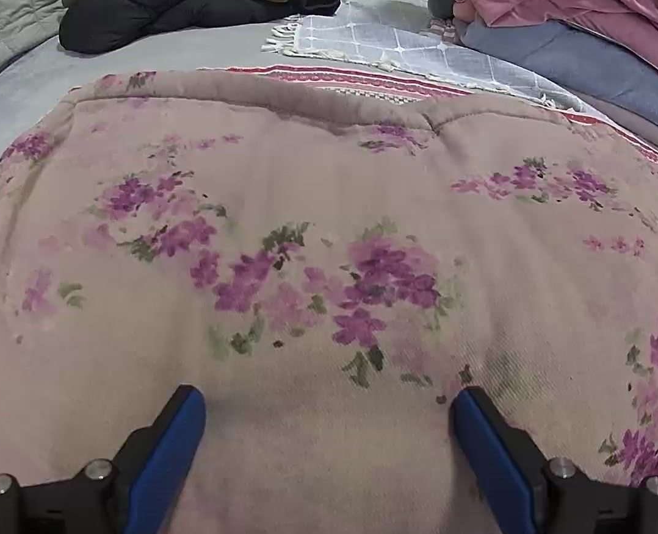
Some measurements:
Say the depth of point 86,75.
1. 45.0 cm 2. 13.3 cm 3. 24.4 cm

1.

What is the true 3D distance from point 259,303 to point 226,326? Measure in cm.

1.4 cm

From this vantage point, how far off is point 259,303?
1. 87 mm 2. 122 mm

2.

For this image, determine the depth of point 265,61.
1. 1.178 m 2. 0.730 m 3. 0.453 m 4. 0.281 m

3.

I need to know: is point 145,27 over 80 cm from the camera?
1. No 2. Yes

1.

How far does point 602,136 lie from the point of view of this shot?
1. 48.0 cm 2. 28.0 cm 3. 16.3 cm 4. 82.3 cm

2.

